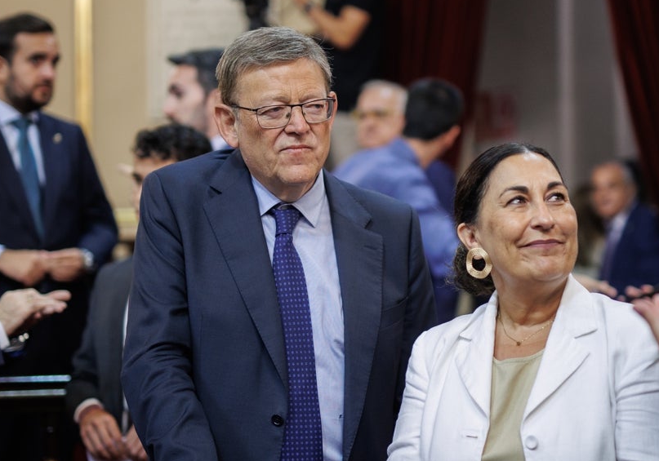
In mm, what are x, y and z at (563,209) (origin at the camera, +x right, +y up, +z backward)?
(444, 40, -2219)

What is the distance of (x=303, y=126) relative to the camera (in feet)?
7.41

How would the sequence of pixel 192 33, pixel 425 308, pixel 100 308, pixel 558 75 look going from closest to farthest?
pixel 425 308 → pixel 100 308 → pixel 192 33 → pixel 558 75

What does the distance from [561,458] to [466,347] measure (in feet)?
1.02

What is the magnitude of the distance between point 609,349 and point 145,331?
87cm

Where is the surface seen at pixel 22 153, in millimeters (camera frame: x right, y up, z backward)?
(-1159, 290, -4320)

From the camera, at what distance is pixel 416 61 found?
6559mm

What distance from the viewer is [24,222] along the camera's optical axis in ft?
13.8

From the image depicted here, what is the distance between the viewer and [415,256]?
8.15ft

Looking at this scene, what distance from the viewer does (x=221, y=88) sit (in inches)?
93.4

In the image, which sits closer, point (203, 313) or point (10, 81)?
point (203, 313)

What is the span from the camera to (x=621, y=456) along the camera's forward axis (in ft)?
6.50

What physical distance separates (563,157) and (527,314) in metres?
7.47

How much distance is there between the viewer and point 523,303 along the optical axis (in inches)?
87.7

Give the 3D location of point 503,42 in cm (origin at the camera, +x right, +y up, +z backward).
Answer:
(137, 149, -920)

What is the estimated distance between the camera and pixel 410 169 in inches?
170

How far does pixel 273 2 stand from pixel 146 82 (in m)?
0.98

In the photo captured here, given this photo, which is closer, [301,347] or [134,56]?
[301,347]

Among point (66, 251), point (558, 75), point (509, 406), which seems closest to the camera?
point (509, 406)

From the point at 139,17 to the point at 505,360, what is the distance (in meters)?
5.49

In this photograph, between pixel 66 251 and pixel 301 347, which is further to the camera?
pixel 66 251

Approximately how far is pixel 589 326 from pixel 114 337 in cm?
149

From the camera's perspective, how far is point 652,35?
594 cm
